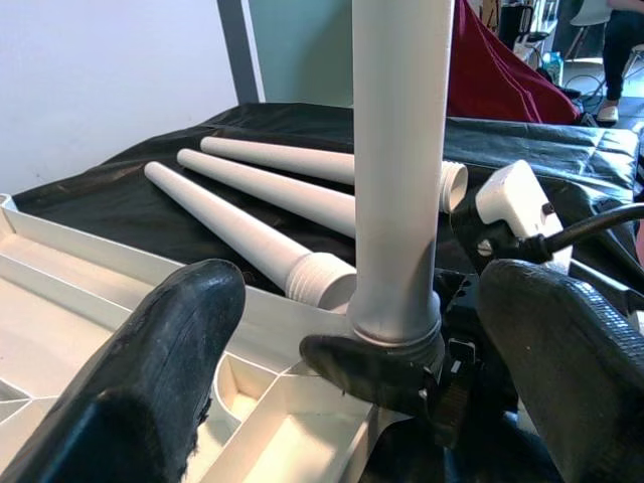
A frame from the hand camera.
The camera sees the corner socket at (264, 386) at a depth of 23cm.
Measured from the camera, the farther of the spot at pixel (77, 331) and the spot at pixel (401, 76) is the spot at pixel (77, 331).
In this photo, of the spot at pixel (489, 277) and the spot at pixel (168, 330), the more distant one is the spot at pixel (489, 277).
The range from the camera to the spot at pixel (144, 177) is 56cm.
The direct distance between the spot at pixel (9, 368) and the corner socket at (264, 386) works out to 17cm.
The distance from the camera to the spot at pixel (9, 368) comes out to 26cm.
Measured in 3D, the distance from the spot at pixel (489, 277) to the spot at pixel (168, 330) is 7cm.
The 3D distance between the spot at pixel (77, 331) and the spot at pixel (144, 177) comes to 32cm.
